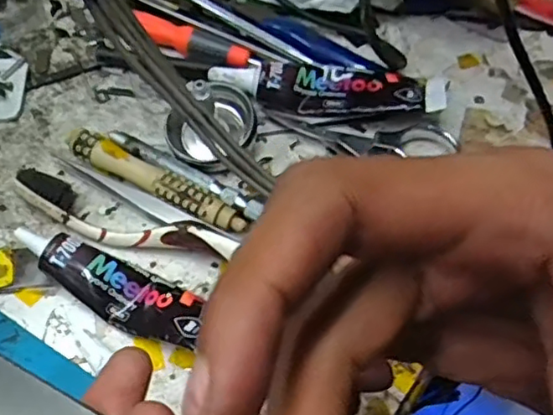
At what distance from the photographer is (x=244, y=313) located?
8.4cm

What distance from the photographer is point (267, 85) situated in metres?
0.292

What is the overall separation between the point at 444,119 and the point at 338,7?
0.080 metres

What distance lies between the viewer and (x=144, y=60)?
0.211 metres

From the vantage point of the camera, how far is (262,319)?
84mm

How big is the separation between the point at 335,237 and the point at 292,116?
0.667 ft

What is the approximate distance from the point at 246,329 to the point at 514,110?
26.7 centimetres

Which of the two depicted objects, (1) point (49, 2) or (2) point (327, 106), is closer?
(2) point (327, 106)

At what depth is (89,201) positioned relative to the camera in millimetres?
265

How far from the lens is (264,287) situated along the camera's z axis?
0.281 ft

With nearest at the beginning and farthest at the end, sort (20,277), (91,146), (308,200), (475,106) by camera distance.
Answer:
1. (308,200)
2. (20,277)
3. (91,146)
4. (475,106)

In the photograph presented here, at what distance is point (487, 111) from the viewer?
0.309 metres

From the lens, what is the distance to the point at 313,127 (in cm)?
29.0

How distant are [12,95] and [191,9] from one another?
0.103 m

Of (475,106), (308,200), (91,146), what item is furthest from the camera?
(475,106)

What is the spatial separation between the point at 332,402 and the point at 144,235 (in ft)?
0.523

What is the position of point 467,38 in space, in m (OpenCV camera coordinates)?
(0.099, -0.086, 0.341)

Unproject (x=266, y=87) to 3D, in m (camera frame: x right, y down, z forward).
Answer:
(-0.006, -0.055, 0.292)

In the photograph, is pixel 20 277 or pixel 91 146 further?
pixel 91 146

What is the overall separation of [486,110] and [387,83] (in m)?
0.054

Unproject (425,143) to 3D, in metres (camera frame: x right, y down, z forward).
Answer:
(0.070, -0.029, 0.297)

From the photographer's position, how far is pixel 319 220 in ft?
0.301

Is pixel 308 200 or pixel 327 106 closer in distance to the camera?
pixel 308 200
